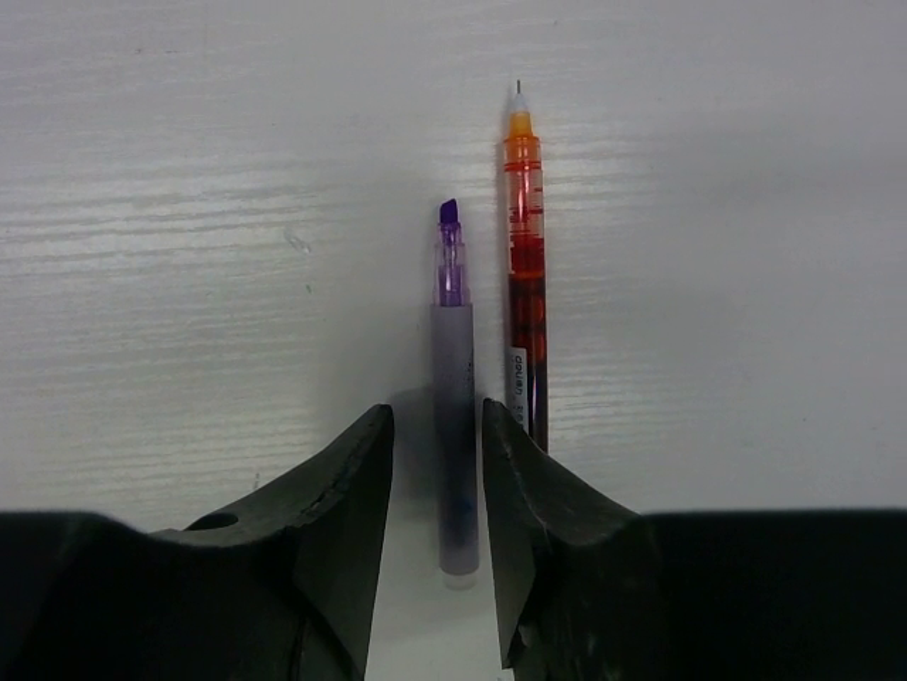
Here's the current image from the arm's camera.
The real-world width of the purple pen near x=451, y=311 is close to 0.010 m.
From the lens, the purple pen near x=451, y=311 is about 0.141 m away.
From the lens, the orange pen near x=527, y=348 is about 0.146 m away.
